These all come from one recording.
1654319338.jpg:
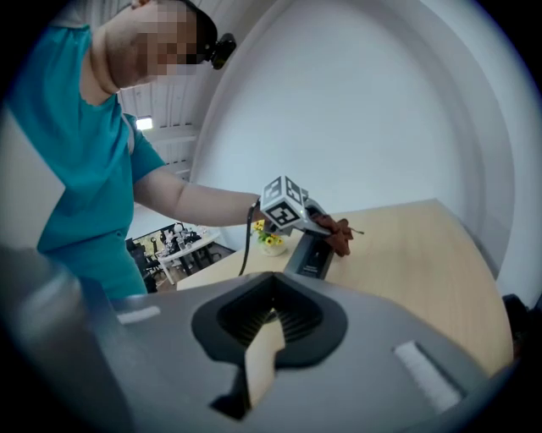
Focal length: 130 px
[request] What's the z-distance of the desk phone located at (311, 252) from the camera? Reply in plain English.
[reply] 323 millimetres.
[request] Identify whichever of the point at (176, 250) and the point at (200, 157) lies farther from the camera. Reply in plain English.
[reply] The point at (200, 157) is the more distant one.
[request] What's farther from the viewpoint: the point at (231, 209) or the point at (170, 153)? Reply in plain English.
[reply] The point at (170, 153) is further.
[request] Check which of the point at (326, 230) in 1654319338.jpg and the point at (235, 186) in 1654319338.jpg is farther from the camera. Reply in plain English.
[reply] I'd go with the point at (235, 186) in 1654319338.jpg.
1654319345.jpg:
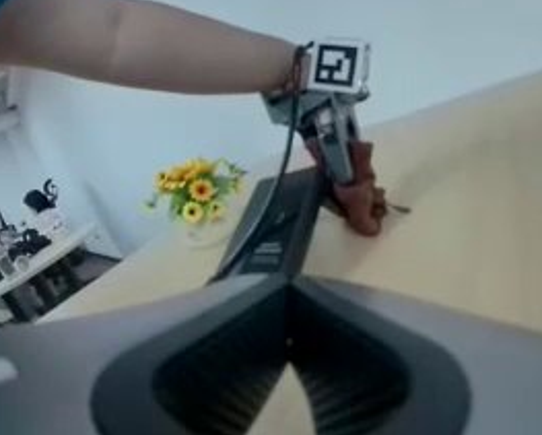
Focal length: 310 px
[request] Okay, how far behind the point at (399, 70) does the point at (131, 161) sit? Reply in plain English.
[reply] My estimate is 1188 millimetres.
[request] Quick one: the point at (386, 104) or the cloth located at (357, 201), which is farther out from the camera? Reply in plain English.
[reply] The farther one is the point at (386, 104).
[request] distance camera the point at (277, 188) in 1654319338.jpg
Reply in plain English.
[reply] Depth: 244 millimetres.
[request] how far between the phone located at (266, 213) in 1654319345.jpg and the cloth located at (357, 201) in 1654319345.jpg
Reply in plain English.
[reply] roughly 118 millimetres
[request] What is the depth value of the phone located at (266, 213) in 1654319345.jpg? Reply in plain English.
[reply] Looks like 402 millimetres.
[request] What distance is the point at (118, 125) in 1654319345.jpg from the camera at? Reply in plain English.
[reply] The camera is 1756 millimetres from the point at (118, 125) in 1654319345.jpg.
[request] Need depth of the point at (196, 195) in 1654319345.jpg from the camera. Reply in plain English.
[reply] It's roughly 553 millimetres from the lens.
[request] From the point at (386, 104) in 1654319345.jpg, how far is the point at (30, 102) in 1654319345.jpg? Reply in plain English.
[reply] Approximately 3676 millimetres.
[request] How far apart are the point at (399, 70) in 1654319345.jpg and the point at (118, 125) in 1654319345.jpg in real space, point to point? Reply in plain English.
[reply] Somewhere around 1663 millimetres.
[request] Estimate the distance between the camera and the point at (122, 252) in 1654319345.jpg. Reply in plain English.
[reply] Close to 3021 millimetres.
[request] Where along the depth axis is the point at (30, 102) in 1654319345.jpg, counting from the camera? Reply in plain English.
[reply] It's 2780 millimetres away.
